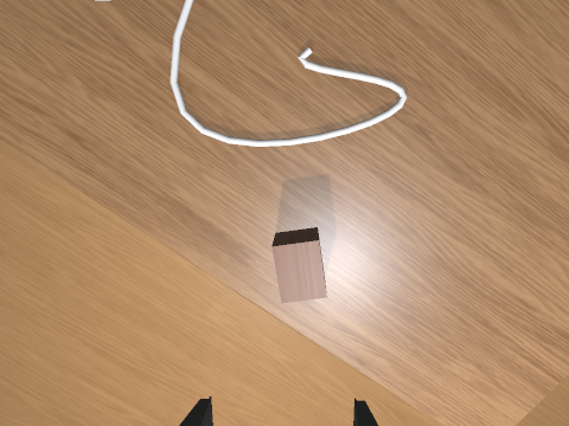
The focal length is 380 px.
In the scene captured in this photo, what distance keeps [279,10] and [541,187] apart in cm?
22.0

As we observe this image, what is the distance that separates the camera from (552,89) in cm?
24.5

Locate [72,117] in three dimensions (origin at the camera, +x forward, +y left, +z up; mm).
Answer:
(269, 145, 66)

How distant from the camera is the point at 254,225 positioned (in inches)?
11.05

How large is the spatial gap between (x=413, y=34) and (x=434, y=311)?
20.3 cm

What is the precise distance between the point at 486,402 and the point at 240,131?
0.30 metres

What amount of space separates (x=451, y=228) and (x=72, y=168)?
0.28 meters

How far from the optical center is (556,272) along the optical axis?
0.905ft

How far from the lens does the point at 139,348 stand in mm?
1092

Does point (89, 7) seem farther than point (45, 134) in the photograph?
No

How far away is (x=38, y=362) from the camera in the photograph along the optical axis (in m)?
1.12

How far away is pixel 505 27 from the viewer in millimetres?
237

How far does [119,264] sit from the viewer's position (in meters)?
1.03

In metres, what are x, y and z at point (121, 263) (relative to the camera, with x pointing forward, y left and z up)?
(1.031, 0.430, -0.134)

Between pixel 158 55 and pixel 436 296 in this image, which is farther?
pixel 436 296

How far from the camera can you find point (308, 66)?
0.25m
